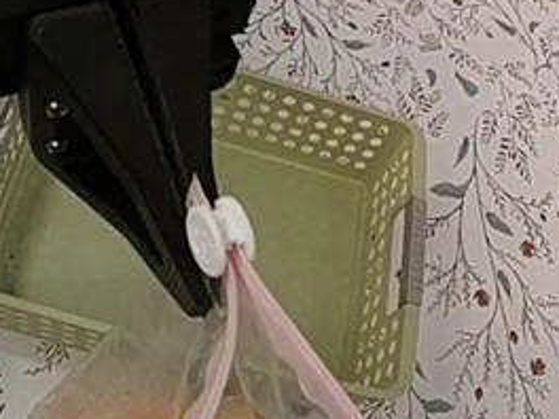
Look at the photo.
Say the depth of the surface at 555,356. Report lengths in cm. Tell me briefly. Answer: The surface at 555,356 sits 56.9 cm from the camera.
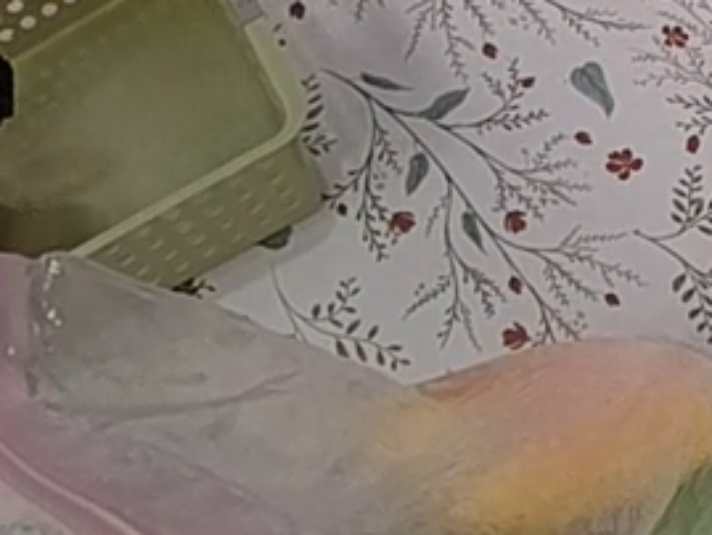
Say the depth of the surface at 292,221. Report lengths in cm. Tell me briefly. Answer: The surface at 292,221 sits 43.3 cm from the camera.
